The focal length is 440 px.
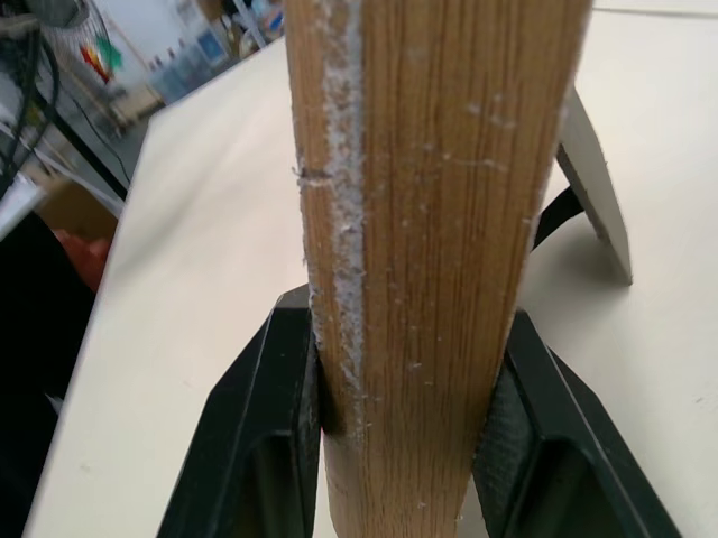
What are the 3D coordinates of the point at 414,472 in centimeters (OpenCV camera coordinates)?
(1.0, 3.5, 7.5)

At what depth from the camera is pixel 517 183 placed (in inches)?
2.22

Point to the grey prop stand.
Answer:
(595, 191)

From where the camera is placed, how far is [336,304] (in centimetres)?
6.2

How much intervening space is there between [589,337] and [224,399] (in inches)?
4.84

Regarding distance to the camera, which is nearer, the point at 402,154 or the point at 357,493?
the point at 402,154

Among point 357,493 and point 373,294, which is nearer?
point 373,294

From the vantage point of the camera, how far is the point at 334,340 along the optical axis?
63 millimetres

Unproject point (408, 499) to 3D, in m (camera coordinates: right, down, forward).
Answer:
(0.010, 0.042, 0.080)

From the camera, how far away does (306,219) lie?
0.06 meters

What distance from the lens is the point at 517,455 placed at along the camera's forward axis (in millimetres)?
60

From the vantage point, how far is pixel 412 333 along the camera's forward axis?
0.194 feet

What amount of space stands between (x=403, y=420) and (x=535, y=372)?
0.069ft

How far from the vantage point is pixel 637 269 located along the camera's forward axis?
14.9 centimetres

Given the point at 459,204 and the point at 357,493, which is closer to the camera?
the point at 459,204

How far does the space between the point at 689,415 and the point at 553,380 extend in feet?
0.27

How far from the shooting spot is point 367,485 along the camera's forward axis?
0.258ft
